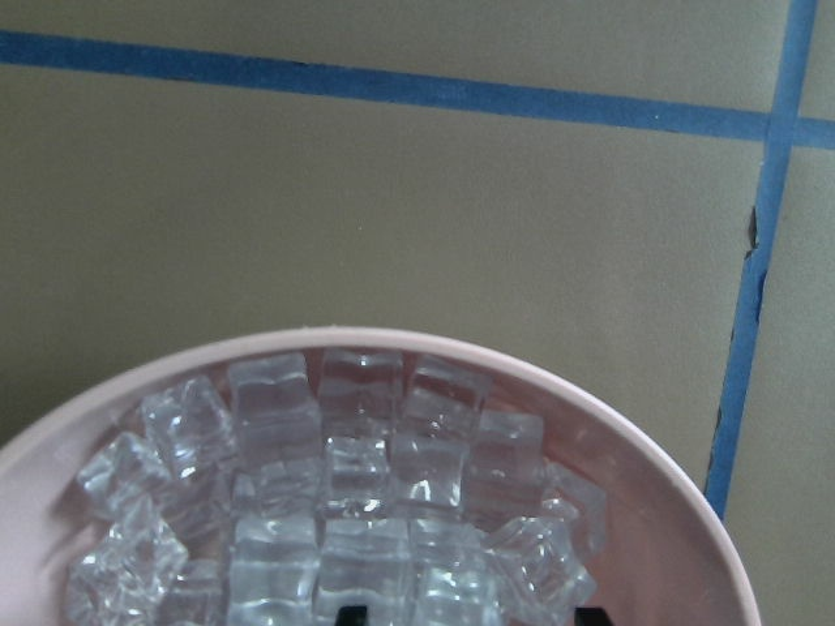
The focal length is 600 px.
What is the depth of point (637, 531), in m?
0.174
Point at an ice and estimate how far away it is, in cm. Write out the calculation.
Position in the image: (360, 385)
Endpoints: (319, 392), (402, 394)
Size in the image = √((402 − 319)² + (394 − 392)²) = 83 px
Physical size ≈ 2.4 cm
Depth = focal length × physical size / size in the image = 600 × 2.4 / 83 = 17.3 cm
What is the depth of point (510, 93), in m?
0.207
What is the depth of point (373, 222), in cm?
21.1
